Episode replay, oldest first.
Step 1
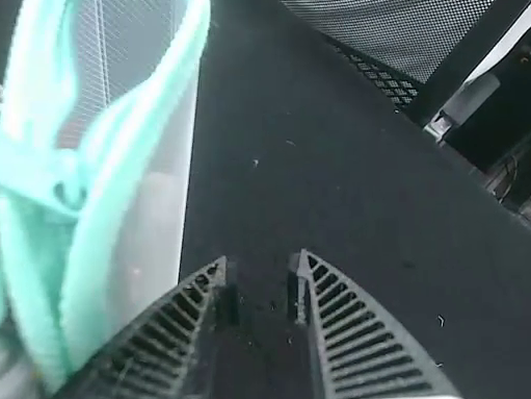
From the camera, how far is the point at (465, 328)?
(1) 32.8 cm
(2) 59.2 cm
(1) 32.8 cm
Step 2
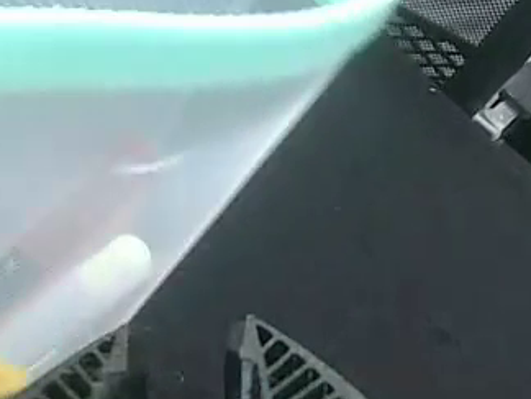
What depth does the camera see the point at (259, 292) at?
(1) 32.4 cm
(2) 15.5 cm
(1) 32.4 cm
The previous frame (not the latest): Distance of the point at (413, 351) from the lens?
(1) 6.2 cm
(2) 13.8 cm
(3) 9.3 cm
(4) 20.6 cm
(3) 9.3 cm
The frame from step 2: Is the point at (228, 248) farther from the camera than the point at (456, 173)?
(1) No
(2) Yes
(1) No
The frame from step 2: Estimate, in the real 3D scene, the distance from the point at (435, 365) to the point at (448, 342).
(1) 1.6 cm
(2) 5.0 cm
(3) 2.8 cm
(1) 1.6 cm
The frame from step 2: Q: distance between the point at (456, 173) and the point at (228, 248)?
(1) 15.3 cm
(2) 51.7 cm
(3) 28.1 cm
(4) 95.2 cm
(1) 15.3 cm
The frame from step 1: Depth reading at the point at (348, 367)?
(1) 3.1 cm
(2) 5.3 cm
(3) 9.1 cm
(3) 9.1 cm
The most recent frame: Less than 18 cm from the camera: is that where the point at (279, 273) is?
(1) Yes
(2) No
(2) No
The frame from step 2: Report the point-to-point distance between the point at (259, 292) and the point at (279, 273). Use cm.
1.6 cm
